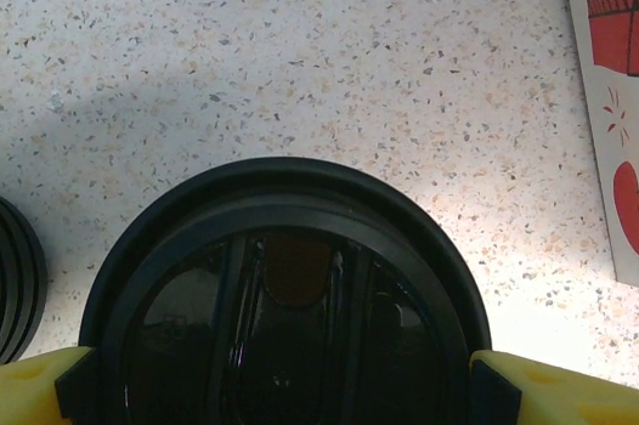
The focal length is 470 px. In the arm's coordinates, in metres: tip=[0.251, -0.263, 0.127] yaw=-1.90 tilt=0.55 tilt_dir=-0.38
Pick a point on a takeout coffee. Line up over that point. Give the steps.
Takeout coffee: at (282, 361)
Going straight down, the gripper lands at: (282, 374)
Error right in the image: about 0.000 m
Error up in the image: about 0.003 m
Image right, in the arm's axes = (cos(yaw), sin(yaw)) = (cos(-1.90), sin(-1.90)) = (-0.323, -0.946)
Image up, in the arm's axes = (-sin(yaw), cos(yaw)) = (0.946, -0.323)
Move = error right * image right + error up * image up = 0.000 * (-0.323, -0.946) + 0.003 * (0.946, -0.323) = (0.003, -0.001) m
New position = tip + move = (0.251, -0.263) + (0.003, -0.001) = (0.254, -0.264) m
Distance to move = sqrt(0.003^2 + (-0.001)^2) = 0.003 m
Lined up to begin with (within 0.02 m)? 0.003 < 0.02, so yes
